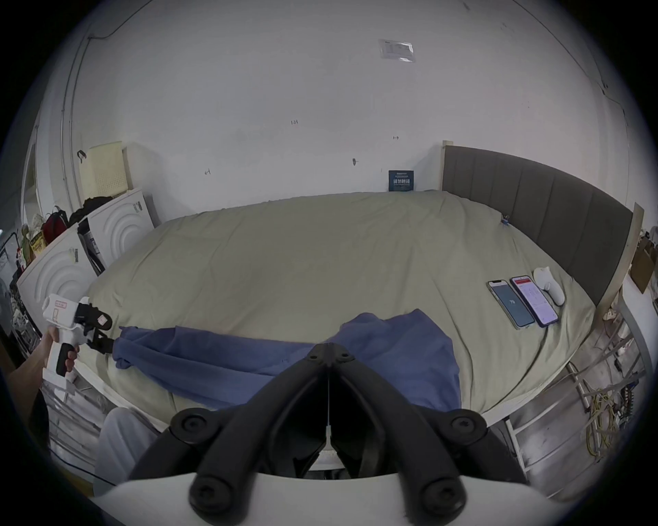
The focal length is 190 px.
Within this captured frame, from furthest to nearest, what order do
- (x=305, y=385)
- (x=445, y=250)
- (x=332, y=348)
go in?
(x=445, y=250)
(x=332, y=348)
(x=305, y=385)

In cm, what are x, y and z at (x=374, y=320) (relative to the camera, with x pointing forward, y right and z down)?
(31.1, 7.5, 9.5)

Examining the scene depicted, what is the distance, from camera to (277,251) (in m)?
0.542

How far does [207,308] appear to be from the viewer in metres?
0.364

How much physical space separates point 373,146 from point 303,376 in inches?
49.60

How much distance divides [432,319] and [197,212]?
155.3 centimetres

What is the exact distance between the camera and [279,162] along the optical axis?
107.5 cm

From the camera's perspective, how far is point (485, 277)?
14.70 inches

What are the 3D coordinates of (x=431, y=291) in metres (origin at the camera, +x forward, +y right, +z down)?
(0.363, 0.210, 0.058)

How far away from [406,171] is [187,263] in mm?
1279

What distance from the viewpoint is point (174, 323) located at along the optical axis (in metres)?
0.329

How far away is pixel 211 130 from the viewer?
91.7cm

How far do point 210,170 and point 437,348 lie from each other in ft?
4.812

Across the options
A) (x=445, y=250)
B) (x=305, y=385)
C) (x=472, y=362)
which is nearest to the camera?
(x=305, y=385)

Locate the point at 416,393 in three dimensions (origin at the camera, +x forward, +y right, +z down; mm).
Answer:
(192, 108, 163)

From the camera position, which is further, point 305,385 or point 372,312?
point 372,312

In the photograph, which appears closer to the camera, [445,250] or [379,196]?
[445,250]

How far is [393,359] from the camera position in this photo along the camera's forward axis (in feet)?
0.782

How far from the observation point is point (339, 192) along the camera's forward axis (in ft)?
3.904

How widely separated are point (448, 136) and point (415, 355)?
1381mm

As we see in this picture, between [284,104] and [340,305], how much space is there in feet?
3.858

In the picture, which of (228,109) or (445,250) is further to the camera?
(228,109)

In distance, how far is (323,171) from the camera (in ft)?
3.662
